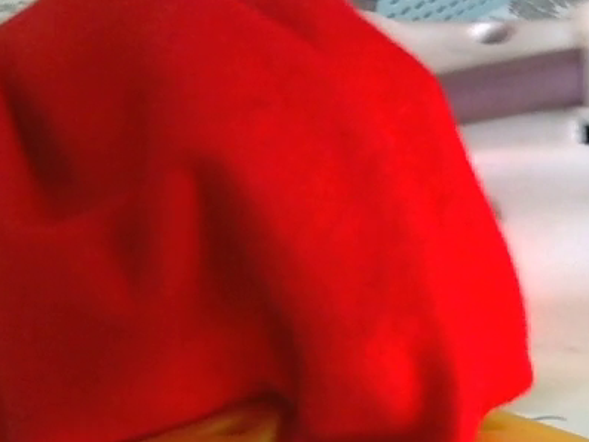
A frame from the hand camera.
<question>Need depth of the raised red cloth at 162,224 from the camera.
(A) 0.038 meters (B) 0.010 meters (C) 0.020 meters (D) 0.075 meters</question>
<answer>(D)</answer>
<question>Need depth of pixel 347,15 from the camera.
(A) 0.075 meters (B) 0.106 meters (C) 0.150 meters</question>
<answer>(A)</answer>
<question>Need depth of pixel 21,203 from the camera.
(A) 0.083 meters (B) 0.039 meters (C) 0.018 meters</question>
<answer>(A)</answer>
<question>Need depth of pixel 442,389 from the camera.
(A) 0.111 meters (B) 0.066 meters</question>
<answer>(B)</answer>
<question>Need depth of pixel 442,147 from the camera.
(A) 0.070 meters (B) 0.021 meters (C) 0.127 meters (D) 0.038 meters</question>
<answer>(A)</answer>
